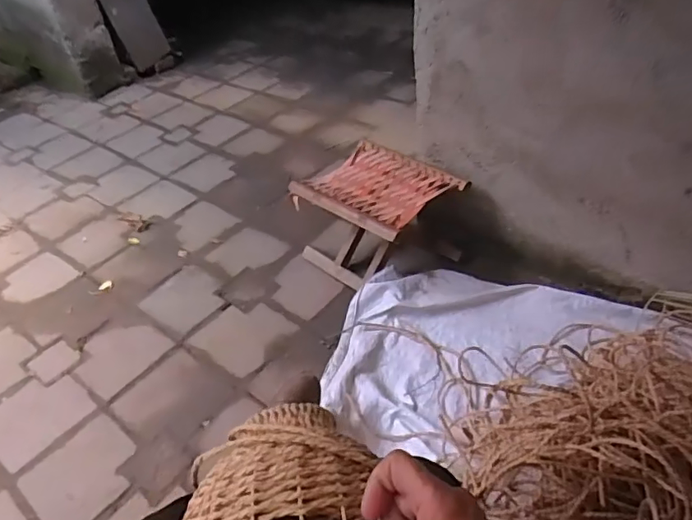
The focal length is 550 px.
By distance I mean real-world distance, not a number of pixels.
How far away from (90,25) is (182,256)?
1417mm

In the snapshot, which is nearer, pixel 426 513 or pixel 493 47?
pixel 426 513

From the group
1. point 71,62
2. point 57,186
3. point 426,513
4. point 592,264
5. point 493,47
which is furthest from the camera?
point 71,62

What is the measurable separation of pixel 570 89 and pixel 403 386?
2.120 ft

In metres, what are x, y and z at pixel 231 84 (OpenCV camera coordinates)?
(-0.514, -0.787, 2.452)

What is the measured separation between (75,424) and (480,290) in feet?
2.985

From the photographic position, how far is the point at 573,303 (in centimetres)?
122.4

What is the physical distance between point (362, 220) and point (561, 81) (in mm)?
463

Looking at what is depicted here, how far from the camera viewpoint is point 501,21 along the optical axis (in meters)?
1.001

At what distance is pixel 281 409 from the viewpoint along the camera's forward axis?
0.456 metres

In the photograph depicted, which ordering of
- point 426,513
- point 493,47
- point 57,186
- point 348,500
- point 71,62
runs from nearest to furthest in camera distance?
point 426,513 < point 348,500 < point 493,47 < point 57,186 < point 71,62

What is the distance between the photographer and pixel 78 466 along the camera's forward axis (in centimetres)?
102.4

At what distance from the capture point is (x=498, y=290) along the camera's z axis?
1262mm

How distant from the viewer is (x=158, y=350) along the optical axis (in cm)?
123.6

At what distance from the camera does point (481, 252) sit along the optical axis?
53.96 inches

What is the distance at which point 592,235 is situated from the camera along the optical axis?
117.1 centimetres

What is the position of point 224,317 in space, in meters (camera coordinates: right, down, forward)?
(-0.290, 0.136, 1.305)

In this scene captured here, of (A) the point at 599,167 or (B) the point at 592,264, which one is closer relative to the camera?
(A) the point at 599,167

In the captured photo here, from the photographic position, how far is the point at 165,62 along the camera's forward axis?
266.4 cm

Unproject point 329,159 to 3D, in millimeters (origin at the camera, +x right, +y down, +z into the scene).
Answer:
(-57, -338, 1836)

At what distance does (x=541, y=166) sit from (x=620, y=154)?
162mm

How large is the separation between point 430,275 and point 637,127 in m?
0.531

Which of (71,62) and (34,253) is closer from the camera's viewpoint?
(34,253)
